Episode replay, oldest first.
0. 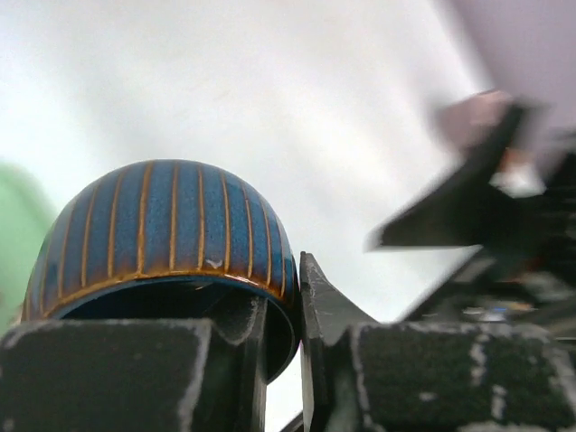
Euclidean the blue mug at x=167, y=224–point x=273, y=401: 43 cm
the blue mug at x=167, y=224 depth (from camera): 10 cm
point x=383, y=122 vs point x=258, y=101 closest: point x=258, y=101
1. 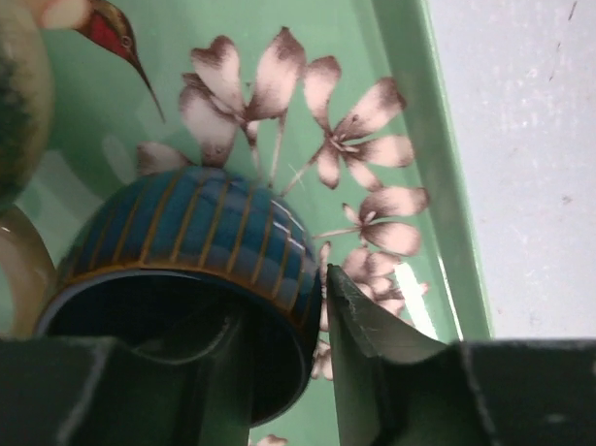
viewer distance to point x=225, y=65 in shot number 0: 49 cm
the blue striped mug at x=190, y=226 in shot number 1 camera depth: 10 cm
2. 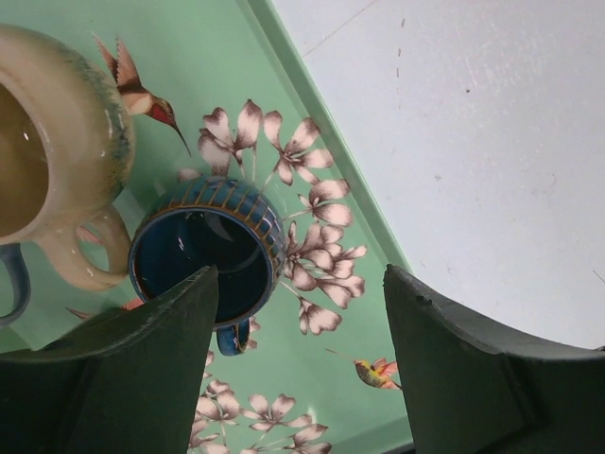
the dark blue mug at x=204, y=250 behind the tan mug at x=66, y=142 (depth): 10 cm
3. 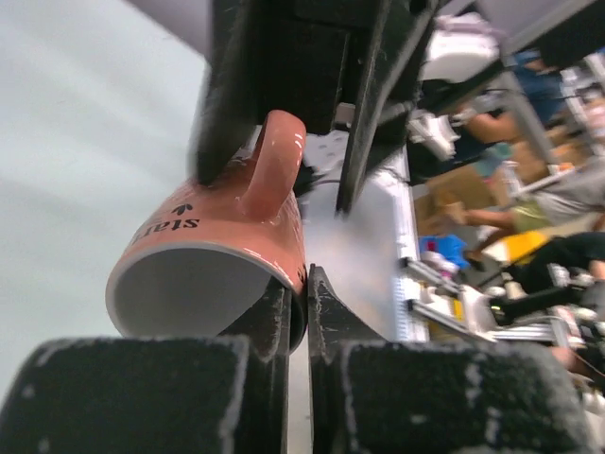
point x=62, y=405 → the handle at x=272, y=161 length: 9 cm
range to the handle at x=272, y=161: 12 cm
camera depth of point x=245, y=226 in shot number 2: 19 cm
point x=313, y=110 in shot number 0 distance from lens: 54 cm
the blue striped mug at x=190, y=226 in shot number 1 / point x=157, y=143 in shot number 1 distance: 6 cm
